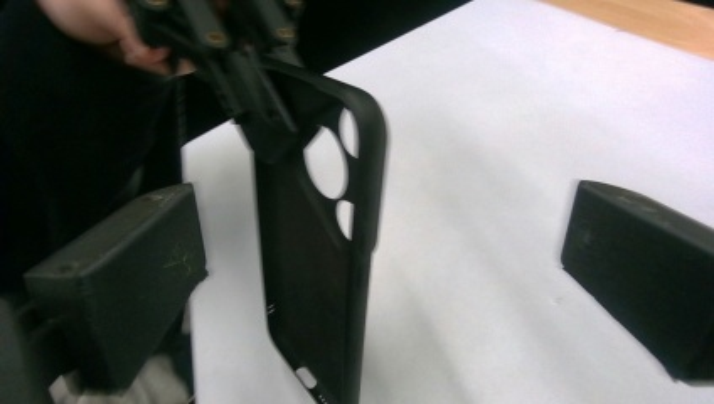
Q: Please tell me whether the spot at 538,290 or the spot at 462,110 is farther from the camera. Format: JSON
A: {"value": "spot at 462,110"}
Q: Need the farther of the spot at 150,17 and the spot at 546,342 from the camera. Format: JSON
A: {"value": "spot at 546,342"}
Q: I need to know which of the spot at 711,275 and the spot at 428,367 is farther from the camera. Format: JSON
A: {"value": "spot at 428,367"}
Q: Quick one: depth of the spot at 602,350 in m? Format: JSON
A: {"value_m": 0.201}
